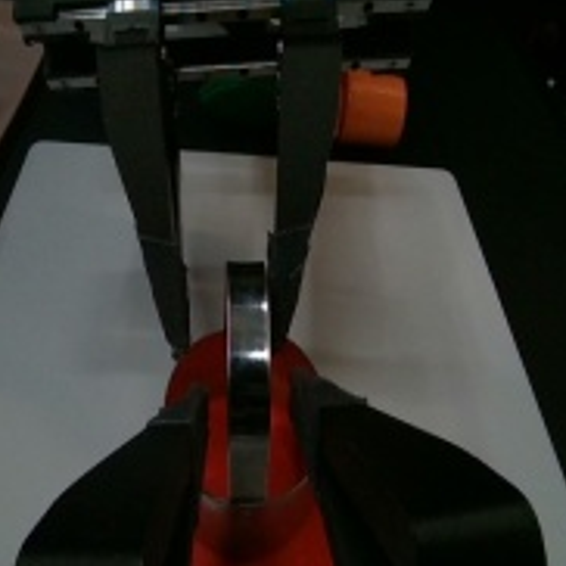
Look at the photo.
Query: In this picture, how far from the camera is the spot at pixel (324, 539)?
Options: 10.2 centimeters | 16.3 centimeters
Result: 16.3 centimeters
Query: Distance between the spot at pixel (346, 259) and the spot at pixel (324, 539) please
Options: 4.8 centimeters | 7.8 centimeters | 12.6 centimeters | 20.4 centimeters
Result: 12.6 centimeters
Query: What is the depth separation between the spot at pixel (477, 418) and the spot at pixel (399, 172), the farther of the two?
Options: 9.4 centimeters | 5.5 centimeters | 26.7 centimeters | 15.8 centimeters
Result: 9.4 centimeters
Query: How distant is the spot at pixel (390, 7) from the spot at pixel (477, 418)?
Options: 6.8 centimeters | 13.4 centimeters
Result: 13.4 centimeters
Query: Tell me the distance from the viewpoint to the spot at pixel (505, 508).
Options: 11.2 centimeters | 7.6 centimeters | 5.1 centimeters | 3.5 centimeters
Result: 7.6 centimeters
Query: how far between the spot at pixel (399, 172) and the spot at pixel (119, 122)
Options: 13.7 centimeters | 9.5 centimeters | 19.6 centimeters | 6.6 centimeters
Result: 19.6 centimeters
